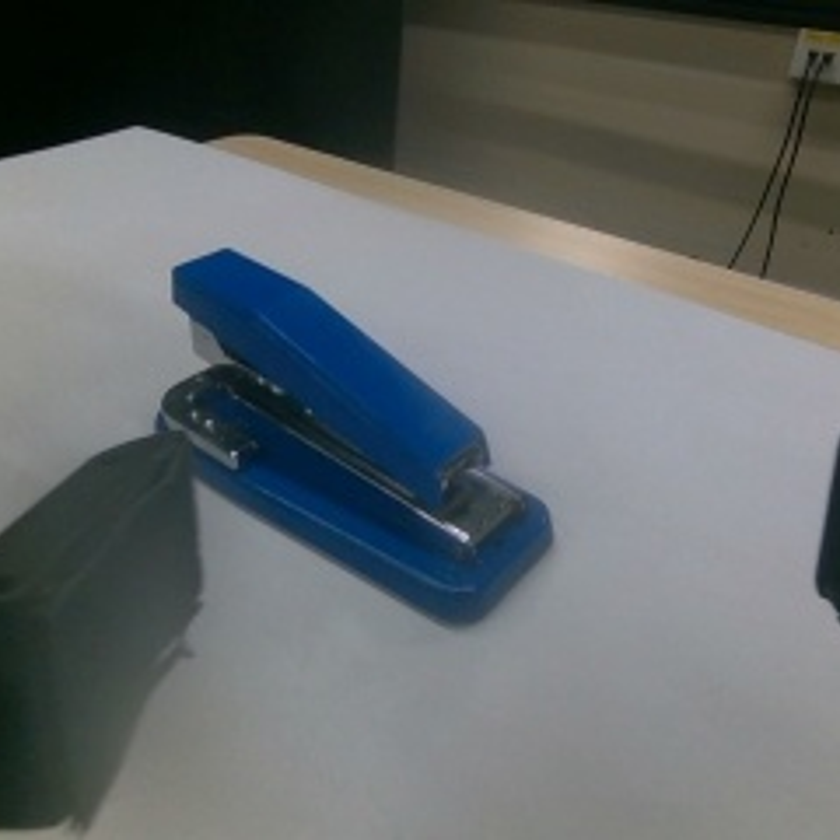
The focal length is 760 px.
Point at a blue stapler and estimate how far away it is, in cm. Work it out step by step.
Pixel: (330, 439)
Edge pixels: (272, 521), (396, 365)
Apparent size = sqrt((396 - 272)^2 + (521 - 365)^2) = 199 px
Actual size: about 5.9 cm
Distance from the camera = focal length * actual size / apparent size = 760 * 5.9 / 199 = 22.5 cm
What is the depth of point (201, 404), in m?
0.246
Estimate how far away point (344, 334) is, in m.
0.218
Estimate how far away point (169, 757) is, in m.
0.166
